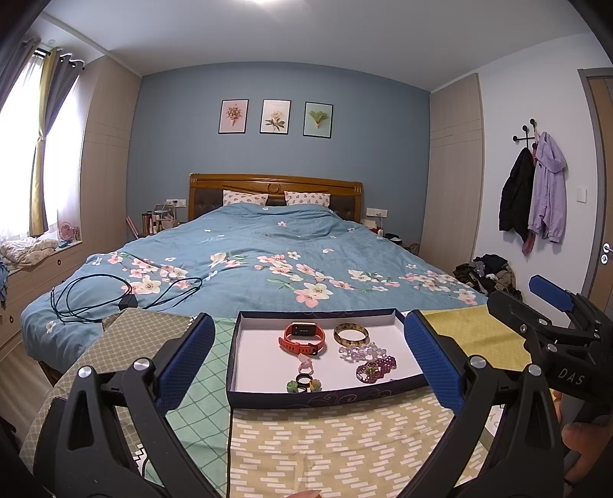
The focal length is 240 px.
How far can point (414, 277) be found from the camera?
0.99 m

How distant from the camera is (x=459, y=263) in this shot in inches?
77.84

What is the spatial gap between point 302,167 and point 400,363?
7.555ft

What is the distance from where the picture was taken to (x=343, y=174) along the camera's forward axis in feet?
7.99

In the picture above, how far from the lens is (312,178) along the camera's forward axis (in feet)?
7.75

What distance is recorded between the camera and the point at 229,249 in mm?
1004

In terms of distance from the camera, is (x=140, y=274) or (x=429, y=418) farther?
(x=140, y=274)

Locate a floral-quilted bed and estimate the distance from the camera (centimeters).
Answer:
(268, 245), 109.4 centimeters

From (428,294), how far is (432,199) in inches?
82.11

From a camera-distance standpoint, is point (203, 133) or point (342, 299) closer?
point (342, 299)

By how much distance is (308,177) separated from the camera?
2.36m

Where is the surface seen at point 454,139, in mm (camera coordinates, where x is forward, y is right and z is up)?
(1963, 1544, 1135)

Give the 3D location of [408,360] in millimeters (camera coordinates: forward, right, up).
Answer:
(325, 161, -183)

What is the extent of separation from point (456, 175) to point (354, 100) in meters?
1.38

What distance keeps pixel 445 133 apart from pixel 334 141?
4.239 ft

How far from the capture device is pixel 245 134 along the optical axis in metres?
2.22

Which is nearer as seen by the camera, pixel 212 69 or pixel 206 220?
pixel 206 220

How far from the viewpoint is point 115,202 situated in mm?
1965

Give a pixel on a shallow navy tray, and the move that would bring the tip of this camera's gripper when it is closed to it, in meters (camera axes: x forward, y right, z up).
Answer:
(382, 392), offset (0.116, 0.093, -0.148)
